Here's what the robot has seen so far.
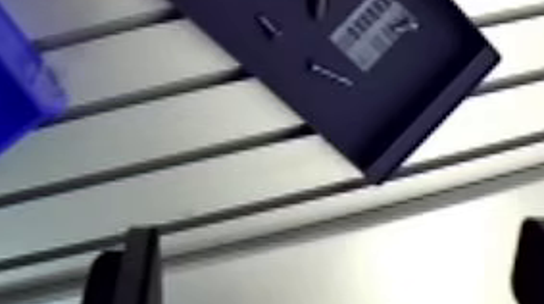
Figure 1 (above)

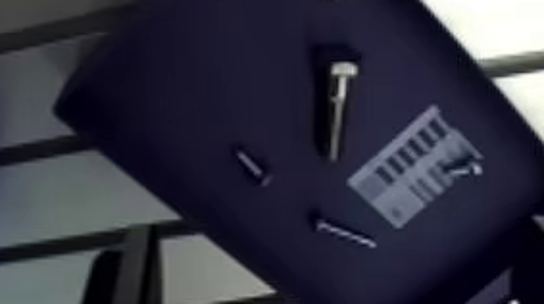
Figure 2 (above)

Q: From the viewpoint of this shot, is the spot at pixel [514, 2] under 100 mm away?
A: no
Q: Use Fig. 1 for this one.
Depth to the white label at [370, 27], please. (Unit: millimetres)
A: 487
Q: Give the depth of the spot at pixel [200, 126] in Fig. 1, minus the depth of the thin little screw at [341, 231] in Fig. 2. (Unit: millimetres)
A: 177
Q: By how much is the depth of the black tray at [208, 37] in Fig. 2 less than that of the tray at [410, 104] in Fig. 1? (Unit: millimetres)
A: 224
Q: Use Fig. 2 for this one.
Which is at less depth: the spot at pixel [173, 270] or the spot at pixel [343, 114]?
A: spot at pixel [343, 114]
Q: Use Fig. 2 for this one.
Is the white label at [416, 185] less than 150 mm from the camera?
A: no
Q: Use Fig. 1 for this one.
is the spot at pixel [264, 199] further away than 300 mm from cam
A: yes
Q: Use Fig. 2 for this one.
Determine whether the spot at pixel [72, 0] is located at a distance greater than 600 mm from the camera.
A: no
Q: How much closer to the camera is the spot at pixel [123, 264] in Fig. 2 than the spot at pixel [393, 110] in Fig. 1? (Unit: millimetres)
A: 366
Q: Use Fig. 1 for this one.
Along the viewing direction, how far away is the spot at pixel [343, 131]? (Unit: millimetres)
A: 511
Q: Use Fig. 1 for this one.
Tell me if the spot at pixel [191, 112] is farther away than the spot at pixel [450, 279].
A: no
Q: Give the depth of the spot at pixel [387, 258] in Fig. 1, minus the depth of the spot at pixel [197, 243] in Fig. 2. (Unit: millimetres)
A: 218
